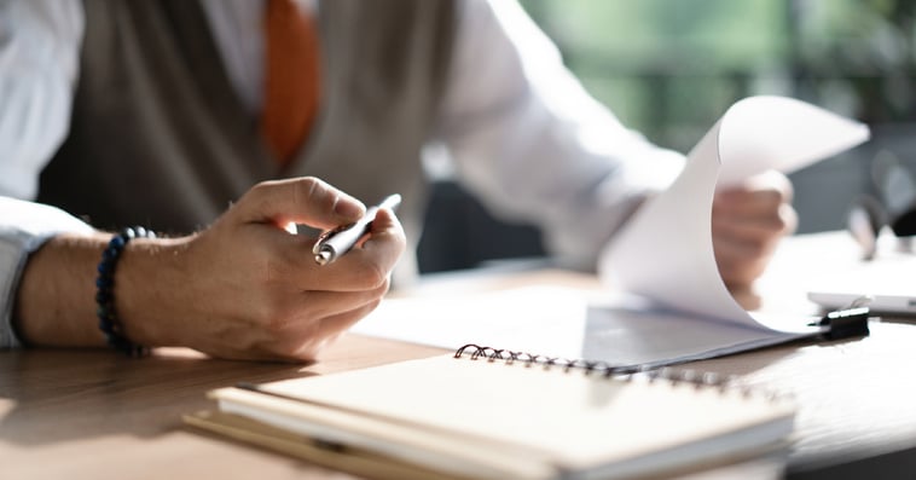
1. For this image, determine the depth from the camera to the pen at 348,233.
88.9 cm
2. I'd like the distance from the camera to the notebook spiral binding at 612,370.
82.7 cm
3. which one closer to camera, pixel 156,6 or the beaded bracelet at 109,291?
the beaded bracelet at 109,291
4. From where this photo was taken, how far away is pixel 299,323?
93.0 cm
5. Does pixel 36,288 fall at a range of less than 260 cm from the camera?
yes
